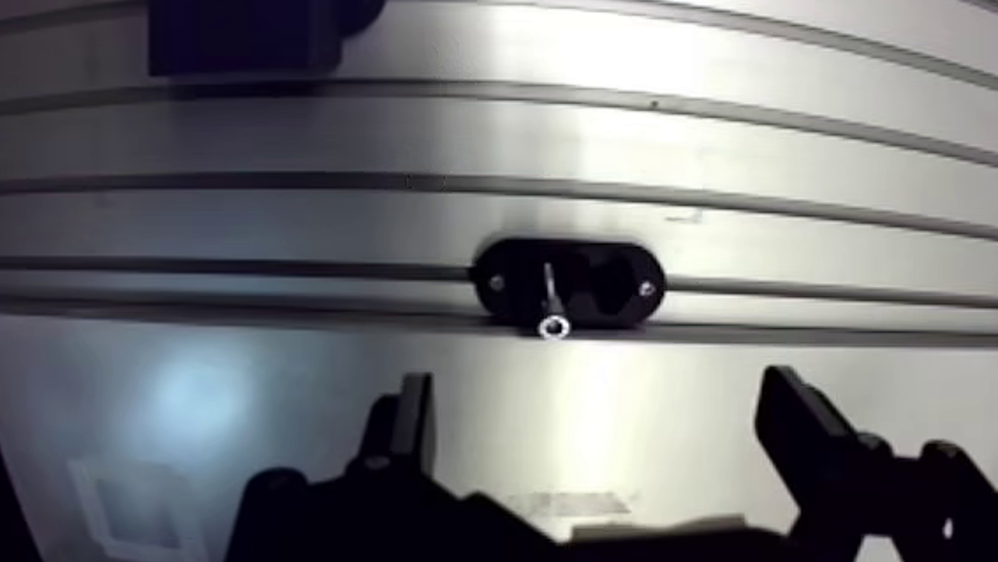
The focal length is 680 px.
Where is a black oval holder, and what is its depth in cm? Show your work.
Pixel: (569, 286)
Edges: (474, 285), (666, 285)
Apparent size = 666 − 474 = 192 px
Physical size ≈ 10.5 cm
Distance from the camera = focal length × physical size ÷ apparent size = 680 × 10.5 ÷ 192 = 37.2 cm
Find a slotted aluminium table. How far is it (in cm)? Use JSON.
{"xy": [794, 164], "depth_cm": 34.4}
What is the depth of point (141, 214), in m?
0.351
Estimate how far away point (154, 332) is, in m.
0.365
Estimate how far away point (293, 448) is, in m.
0.397
